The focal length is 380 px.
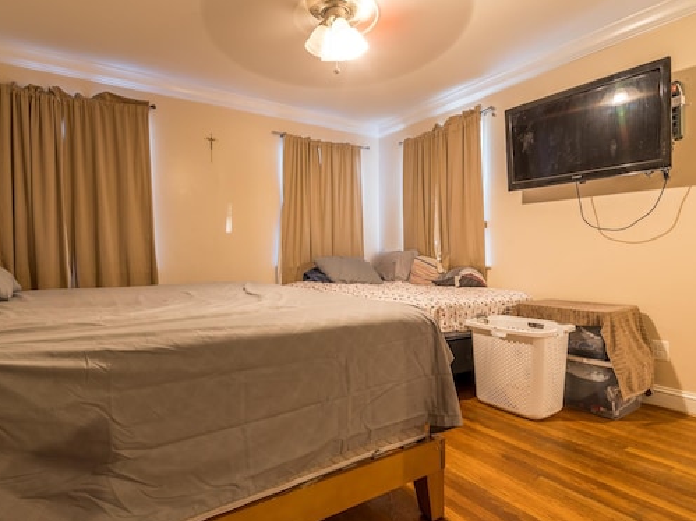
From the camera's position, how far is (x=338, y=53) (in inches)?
84.7

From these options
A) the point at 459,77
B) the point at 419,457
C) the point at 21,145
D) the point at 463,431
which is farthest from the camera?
the point at 459,77

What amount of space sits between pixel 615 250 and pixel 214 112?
337cm

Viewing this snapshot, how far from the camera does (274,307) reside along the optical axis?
4.81ft

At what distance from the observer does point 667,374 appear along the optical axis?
245 cm

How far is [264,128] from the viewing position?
371 centimetres

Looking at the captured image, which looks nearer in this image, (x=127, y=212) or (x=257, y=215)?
(x=127, y=212)

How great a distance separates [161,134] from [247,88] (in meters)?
0.85

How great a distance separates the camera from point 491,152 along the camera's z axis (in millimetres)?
3420

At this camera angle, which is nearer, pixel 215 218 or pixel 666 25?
pixel 666 25

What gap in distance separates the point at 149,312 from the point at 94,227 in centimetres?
191

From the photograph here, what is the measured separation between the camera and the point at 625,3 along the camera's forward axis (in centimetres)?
240

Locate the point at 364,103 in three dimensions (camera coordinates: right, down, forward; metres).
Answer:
(0.15, -1.55, 3.80)

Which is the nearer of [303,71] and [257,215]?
[303,71]

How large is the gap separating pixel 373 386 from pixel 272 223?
9.15ft

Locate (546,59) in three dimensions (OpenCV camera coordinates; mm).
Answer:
(1479, -1515, 2984)

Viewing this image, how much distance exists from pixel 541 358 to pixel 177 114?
331 cm

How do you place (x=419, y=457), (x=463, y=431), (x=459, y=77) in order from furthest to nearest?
(x=459, y=77) → (x=463, y=431) → (x=419, y=457)

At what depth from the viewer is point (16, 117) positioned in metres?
2.48

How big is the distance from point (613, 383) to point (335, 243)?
2.66 meters

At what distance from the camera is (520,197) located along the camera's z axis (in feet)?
10.5

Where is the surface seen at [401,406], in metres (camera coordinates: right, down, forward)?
(0.18, 0.51, 1.31)

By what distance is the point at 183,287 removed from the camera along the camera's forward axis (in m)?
2.38
